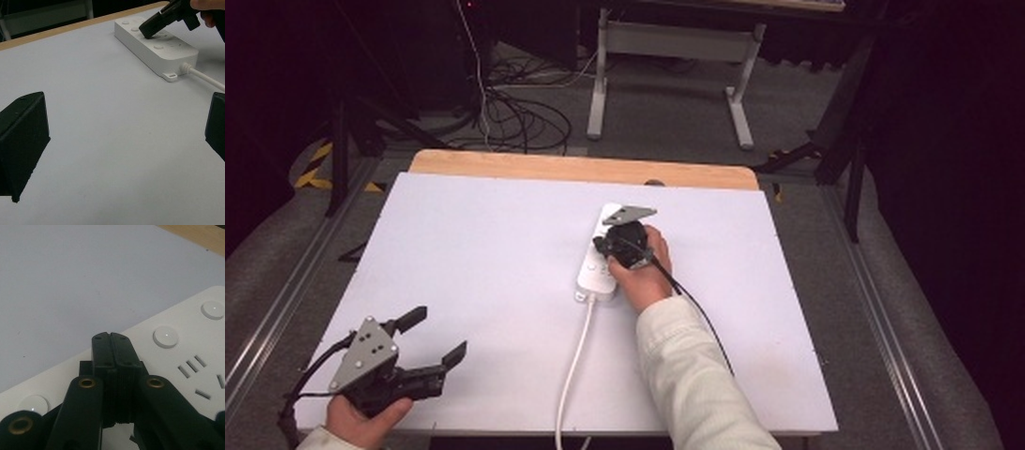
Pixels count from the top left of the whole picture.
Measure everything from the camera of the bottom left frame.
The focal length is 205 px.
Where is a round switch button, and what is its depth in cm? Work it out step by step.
Location: (166, 337)
Edges: (153, 337), (178, 337)
Apparent span = 178 - 153 = 25 px
Physical span ≈ 1.5 cm
Depth = focal length * physical span / apparent span = 205 * 1.5 / 25 = 12.3 cm
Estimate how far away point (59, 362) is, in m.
0.151
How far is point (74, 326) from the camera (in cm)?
16.9
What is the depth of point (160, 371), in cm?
11.2
